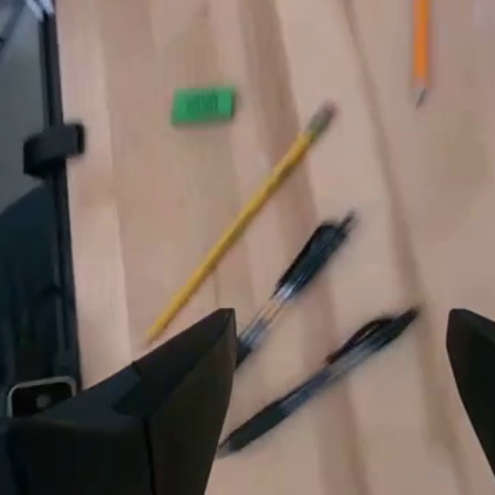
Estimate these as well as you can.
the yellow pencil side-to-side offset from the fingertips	left by 44 millimeters
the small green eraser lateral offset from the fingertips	left by 72 millimeters
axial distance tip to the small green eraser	204 millimeters
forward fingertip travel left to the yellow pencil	160 millimeters
